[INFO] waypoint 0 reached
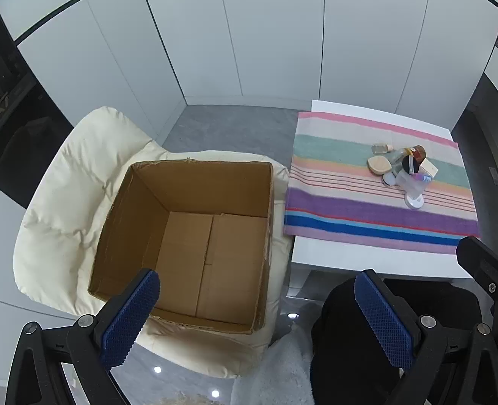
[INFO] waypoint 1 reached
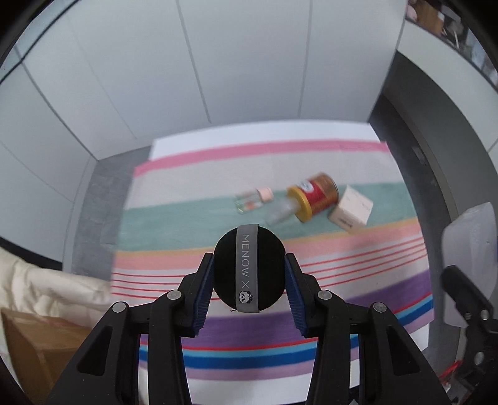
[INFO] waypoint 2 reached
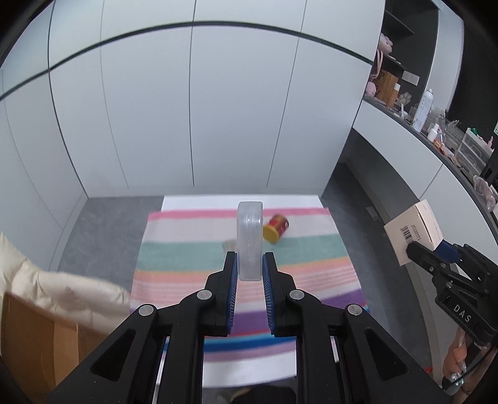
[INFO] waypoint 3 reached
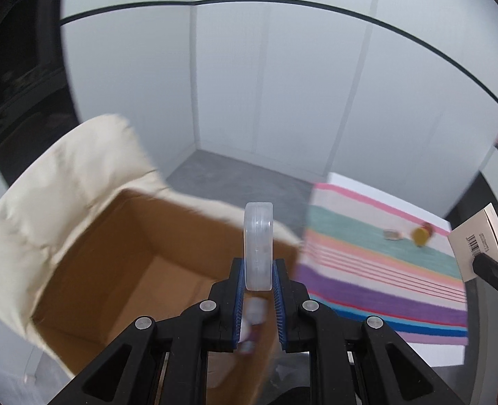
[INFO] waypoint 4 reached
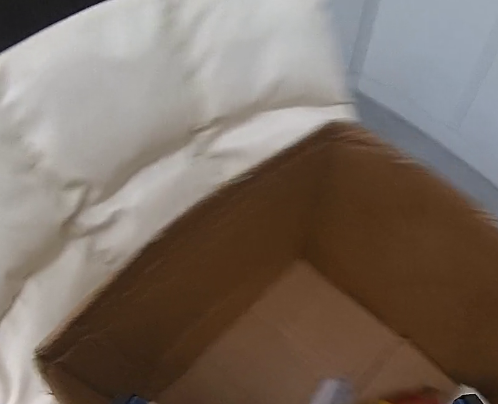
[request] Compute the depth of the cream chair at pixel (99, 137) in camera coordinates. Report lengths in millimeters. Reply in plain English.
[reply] Roughly 314 mm.
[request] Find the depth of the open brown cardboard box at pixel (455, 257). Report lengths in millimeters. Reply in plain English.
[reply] 278 mm or so.
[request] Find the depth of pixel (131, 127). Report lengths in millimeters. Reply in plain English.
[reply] I'd estimate 331 mm.
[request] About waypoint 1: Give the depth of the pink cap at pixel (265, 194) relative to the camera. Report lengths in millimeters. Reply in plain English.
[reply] That's 295 mm.
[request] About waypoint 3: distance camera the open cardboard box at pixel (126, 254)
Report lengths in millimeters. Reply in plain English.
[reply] Its depth is about 356 mm.
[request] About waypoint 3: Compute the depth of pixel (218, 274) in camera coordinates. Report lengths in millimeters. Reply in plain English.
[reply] I'd estimate 397 mm.
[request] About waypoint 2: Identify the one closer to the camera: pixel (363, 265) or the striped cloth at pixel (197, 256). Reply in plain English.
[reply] That would be the striped cloth at pixel (197, 256).
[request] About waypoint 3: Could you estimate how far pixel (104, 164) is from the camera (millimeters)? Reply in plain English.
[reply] 361 mm.
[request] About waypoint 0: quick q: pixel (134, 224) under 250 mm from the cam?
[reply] No.
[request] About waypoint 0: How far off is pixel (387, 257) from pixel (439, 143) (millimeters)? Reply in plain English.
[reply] Close to 477 mm.
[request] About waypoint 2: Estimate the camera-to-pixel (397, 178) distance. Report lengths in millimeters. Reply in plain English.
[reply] That's 1160 mm.
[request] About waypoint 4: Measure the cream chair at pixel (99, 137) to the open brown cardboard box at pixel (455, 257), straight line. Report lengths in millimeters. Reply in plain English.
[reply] Best guess: 315 mm.
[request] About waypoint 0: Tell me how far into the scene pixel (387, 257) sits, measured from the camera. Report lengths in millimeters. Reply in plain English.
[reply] 449 mm, roughly.
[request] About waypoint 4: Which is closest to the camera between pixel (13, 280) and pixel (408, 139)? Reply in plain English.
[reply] It looks like pixel (13, 280) is nearer.
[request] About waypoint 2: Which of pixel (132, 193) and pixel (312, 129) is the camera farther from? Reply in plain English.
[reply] It's pixel (132, 193).
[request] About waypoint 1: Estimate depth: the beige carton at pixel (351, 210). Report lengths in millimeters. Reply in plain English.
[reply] 244 mm.
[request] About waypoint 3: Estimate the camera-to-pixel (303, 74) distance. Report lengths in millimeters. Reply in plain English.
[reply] Its depth is about 867 mm.
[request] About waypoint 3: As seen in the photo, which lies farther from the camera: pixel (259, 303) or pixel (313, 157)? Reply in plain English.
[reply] Looks like pixel (313, 157).
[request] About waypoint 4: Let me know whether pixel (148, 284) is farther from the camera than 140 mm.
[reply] Yes.
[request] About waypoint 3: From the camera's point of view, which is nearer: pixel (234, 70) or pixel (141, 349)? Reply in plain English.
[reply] I'd say pixel (141, 349).
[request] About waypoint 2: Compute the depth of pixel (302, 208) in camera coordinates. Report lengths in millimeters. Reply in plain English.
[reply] Depth: 625 mm.
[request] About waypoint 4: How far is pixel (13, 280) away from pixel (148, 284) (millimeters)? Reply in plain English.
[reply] Around 126 mm.
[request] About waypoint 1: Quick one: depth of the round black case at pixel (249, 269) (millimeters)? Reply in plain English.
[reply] I'd say 109 mm.
